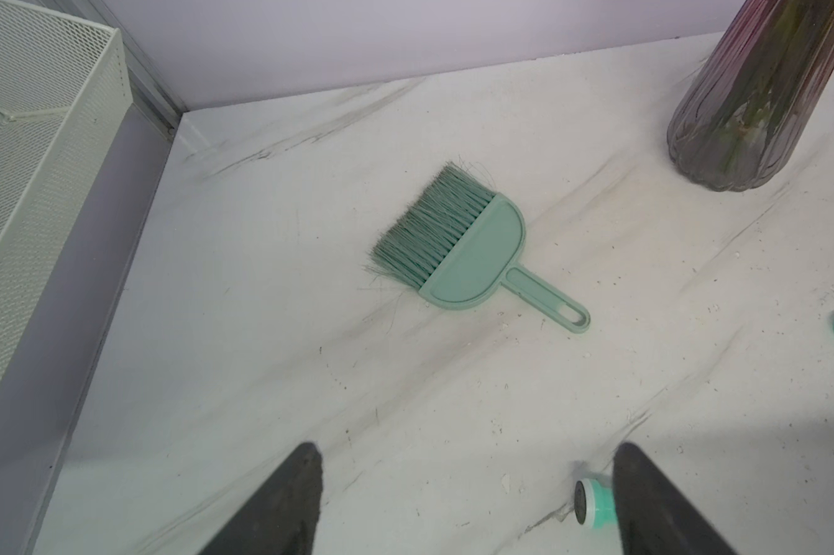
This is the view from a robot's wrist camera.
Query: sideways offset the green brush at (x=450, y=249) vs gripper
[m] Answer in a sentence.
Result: The lateral move that lines the hand up with the green brush at (x=450, y=249) is 0.020 m to the left.
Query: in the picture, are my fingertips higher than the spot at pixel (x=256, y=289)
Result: No.
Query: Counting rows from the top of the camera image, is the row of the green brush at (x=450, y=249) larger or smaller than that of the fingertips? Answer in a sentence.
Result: The row number is smaller for the green brush at (x=450, y=249).
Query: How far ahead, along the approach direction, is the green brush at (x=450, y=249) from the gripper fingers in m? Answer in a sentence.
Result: The remaining forward travel before the fingers are even with the green brush at (x=450, y=249) is 0.272 m.
